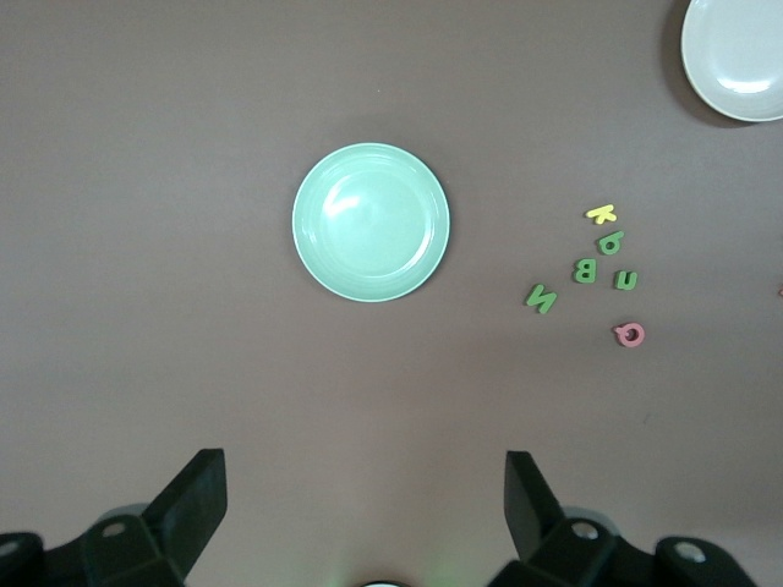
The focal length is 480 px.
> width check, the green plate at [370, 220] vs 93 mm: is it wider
Yep
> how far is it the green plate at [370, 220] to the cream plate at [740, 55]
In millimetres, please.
492 mm
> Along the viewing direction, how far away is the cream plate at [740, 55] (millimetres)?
569 mm
